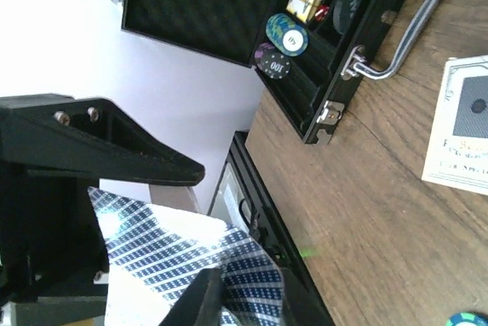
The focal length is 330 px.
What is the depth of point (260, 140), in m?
0.566
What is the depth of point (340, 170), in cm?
36.8
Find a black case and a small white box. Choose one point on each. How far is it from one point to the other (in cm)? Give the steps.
Black case: at (211, 8), depth ≈ 48.9 cm
Small white box: at (471, 145), depth ≈ 21.7 cm
Difference across the image ≈ 29.3 cm
Depth difference = 48.9 - 21.7 = 27.2 cm
Straight-line distance = √(difference across the image² + depth difference²) = √(29.3² + 27.2²) = 40.0 cm
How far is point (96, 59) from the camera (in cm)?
53.5
